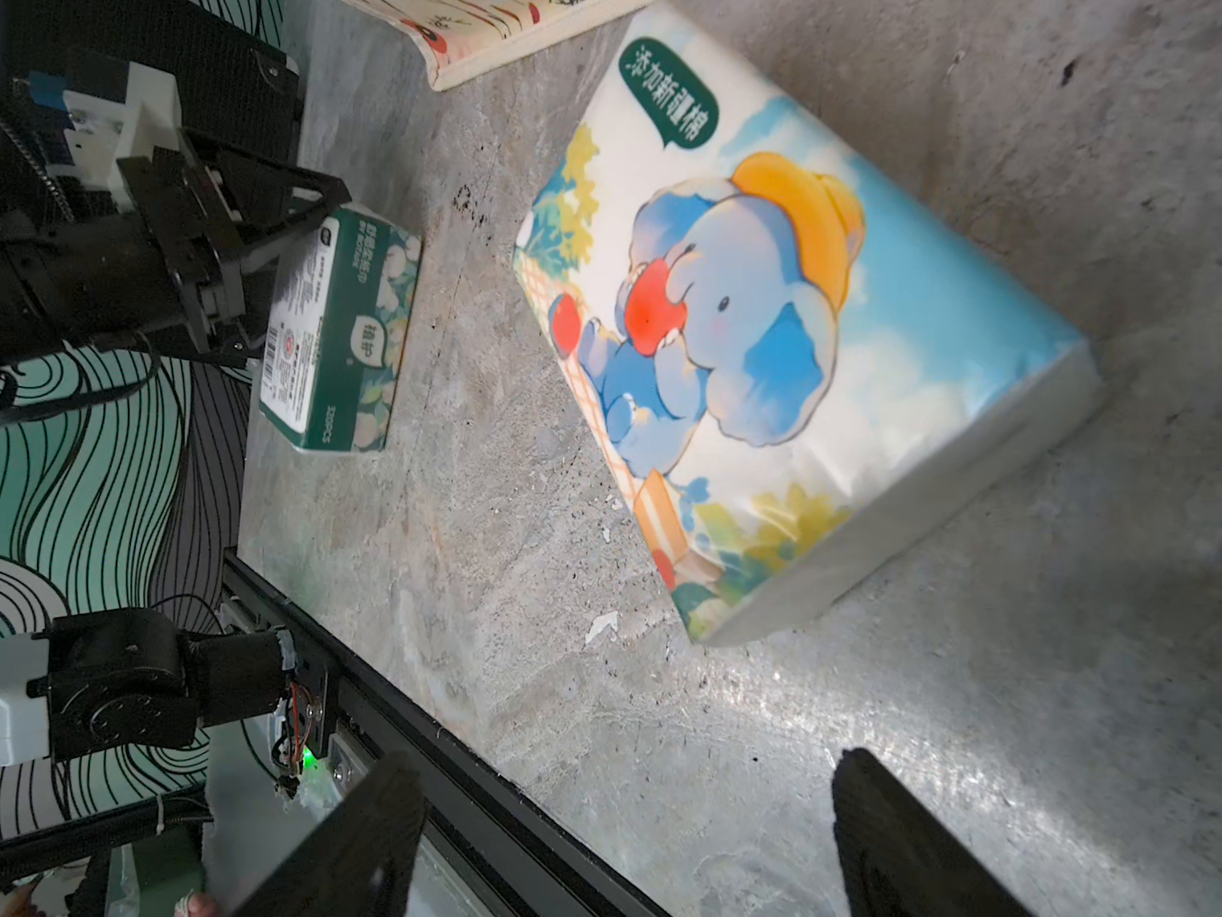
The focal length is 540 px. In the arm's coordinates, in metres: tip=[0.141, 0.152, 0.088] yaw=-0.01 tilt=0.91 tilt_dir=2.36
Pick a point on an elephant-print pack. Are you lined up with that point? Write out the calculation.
Elephant-print pack: at (772, 326)
Spot straight below the gripper: (822, 685)
Error right in the image: about 0.016 m (as if seen from straight overhead; perspective puts the point's pixel left of the landing spot)
Error up in the image: about 0.081 m
Image right, in the arm's axes = (cos(yaw), sin(yaw)) = (cos(-0.01), sin(-0.01)) = (1.000, -0.010)
Image up, in the arm's axes = (-sin(yaw), cos(yaw)) = (0.010, 1.000)
Move = error right * image right + error up * image up = 0.016 * (1.000, -0.010) + 0.081 * (0.010, 1.000) = (0.017, 0.081) m
New position = tip + move = (0.141, 0.152) + (0.017, 0.081) = (0.158, 0.233) m
Length of the move = sqrt(0.017^2 + 0.081^2) = 0.083 m
Lined up (within 0.02 m)? 0.083 >= 0.02, so no
